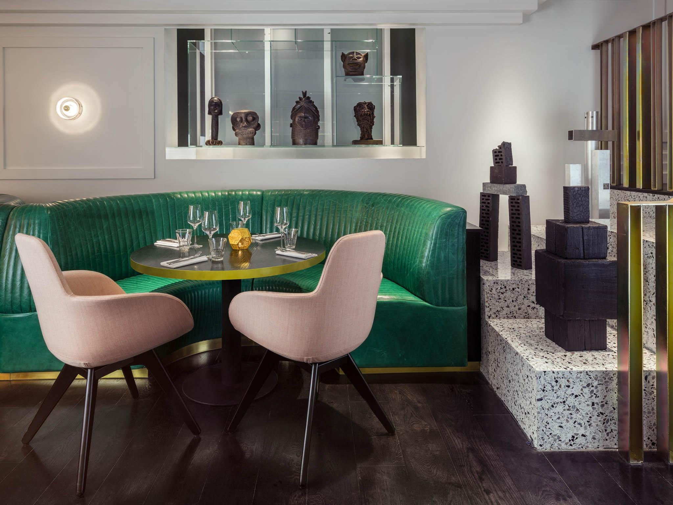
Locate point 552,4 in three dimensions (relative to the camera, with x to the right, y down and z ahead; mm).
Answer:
(1715, -1965, 3951)

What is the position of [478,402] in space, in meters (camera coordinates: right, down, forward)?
(0.72, 0.77, 2.55)

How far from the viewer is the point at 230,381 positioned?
269cm

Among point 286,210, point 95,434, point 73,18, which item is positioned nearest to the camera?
point 95,434

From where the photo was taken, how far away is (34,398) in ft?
8.48

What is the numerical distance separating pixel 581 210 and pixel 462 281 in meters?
0.79

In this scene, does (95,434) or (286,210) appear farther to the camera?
(286,210)

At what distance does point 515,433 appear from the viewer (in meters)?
2.23

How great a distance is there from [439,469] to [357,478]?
33 centimetres

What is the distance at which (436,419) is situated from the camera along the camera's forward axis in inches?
93.6

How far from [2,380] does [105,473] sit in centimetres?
133

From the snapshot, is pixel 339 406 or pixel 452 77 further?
pixel 452 77

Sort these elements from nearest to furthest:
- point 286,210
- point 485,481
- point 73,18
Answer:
point 485,481
point 286,210
point 73,18

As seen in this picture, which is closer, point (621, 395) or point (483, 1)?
point (621, 395)

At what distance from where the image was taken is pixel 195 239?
2826mm

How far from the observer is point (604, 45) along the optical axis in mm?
3861

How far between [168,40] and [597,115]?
322 centimetres

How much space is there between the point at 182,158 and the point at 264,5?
1320 mm

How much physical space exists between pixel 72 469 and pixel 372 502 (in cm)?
118

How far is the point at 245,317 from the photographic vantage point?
2.07m

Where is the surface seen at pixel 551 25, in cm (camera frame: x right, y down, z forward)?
(171, -181, 396)

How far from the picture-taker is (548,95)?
400cm

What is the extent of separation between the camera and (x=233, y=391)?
2625 mm
